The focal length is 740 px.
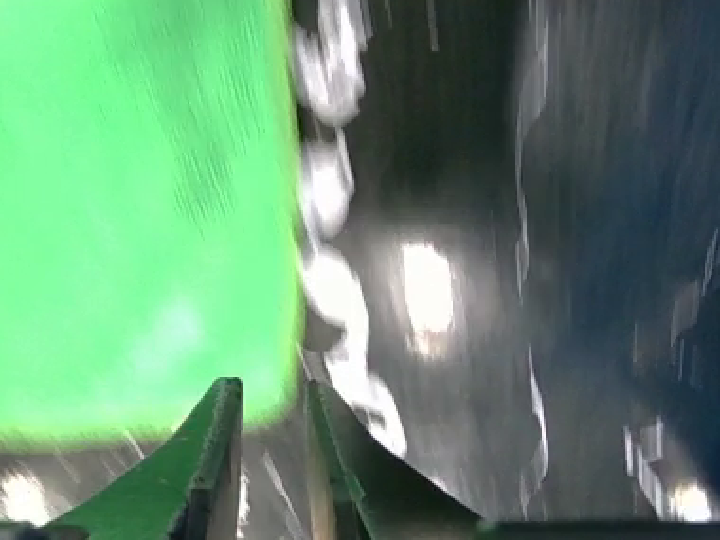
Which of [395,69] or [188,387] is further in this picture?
[188,387]

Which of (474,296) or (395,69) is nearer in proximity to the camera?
(395,69)

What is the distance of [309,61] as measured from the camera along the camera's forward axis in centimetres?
18.1

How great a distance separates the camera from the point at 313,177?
19.2cm

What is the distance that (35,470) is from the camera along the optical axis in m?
0.237

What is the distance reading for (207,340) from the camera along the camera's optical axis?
20.8cm

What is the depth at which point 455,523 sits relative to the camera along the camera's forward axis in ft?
0.258

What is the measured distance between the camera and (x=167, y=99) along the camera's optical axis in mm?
180

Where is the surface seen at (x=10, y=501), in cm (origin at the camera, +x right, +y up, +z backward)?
(-12.2, -8.0, -24.3)

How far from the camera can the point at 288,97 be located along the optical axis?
0.183m

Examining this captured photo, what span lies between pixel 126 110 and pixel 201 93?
2.0 centimetres

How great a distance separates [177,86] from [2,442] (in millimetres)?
137

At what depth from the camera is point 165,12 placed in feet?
0.568

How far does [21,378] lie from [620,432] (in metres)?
0.179

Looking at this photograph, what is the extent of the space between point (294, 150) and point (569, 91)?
6.7 centimetres

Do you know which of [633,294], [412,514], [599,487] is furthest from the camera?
[599,487]

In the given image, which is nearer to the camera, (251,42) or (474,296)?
(251,42)

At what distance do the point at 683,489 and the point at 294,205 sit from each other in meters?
0.141

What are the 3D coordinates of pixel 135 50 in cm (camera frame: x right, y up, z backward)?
(-5.4, 5.3, -17.6)

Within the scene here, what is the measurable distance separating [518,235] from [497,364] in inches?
1.51

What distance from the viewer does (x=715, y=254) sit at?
195 mm

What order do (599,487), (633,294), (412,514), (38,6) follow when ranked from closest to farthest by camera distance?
(412,514) < (38,6) < (633,294) < (599,487)

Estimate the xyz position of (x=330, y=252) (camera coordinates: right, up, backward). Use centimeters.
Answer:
(-0.8, 0.4, -20.0)
